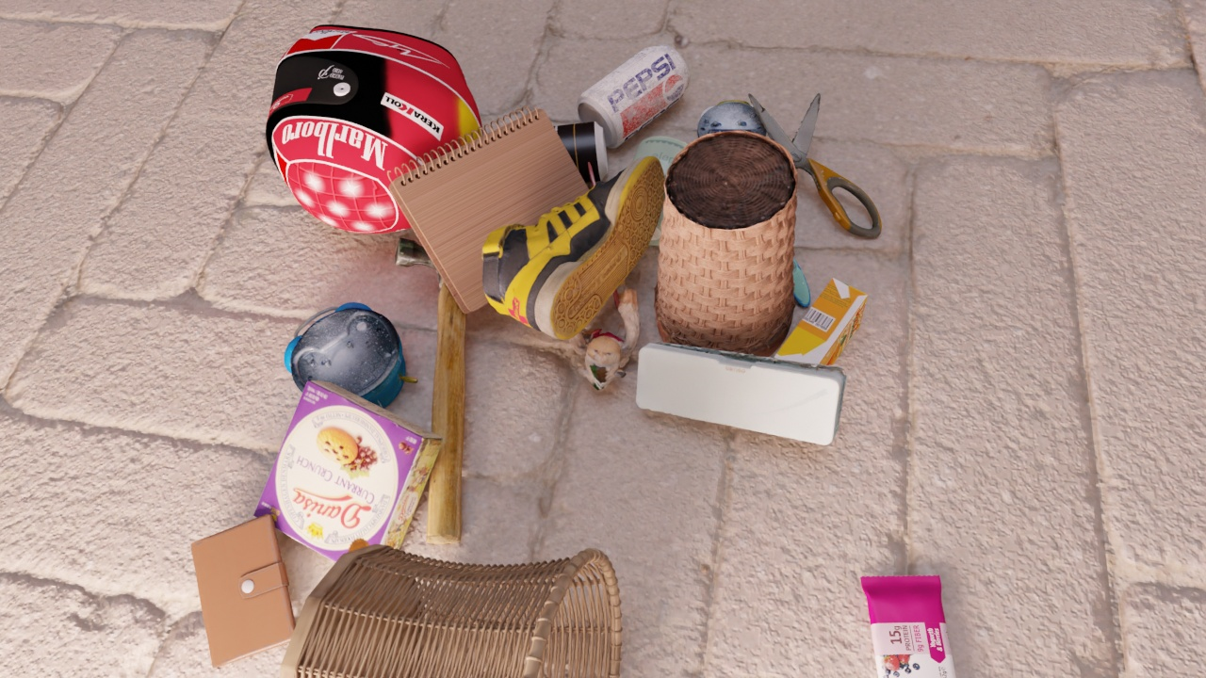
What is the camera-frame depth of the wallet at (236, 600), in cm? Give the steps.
Opposite edges: (232, 527), (255, 652)
True size across the line of sight ~ 11.9 cm
Size in pixels = sqrt((255 - 232)**2 + (652 - 527)**2) = 127 px
Focal length ~ 860 px
Depth = focal length * true size / size in pixels = 860 * 11.9 / 127 = 80.6 cm
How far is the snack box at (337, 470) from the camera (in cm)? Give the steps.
Opposite edges: (376, 405), (316, 552)
True size across the line of sight ~ 15.4 cm
Size in pixels = sqrt((376 - 316)**2 + (552 - 405)**2) = 159 px
Depth = focal length * true size / size in pixels = 860 * 15.4 / 159 = 83.3 cm
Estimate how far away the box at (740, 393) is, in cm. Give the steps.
Opposite edges: (637, 379), (841, 408)
True size across the line of sight ~ 19.8 cm
Size in pixels = sqrt((841 - 637)**2 + (408 - 379)**2) = 206 px
Depth = focal length * true size / size in pixels = 860 * 19.8 / 206 = 82.7 cm
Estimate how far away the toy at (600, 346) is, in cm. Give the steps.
Opposite edges: (637, 295), (572, 361)
True size across the line of sight ~ 9.6 cm
Size in pixels = sqrt((637 - 572)**2 + (361 - 295)**2) = 93 px
Depth = focal length * true size / size in pixels = 860 * 9.6 / 93 = 88.8 cm
